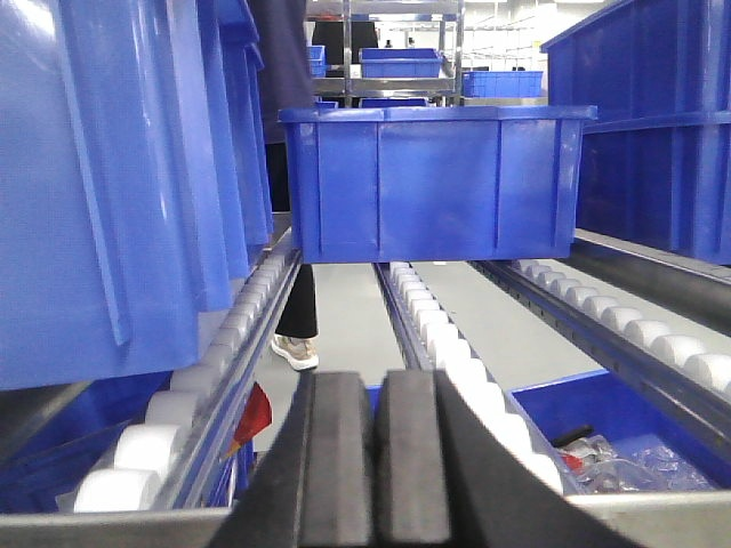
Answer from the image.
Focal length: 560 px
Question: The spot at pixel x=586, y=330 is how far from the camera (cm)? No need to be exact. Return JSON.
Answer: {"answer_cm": 49}

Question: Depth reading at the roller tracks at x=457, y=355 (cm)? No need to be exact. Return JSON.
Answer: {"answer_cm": 38}

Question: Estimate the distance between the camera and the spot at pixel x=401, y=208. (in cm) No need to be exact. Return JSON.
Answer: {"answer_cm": 64}

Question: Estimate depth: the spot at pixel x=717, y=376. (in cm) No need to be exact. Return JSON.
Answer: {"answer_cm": 34}

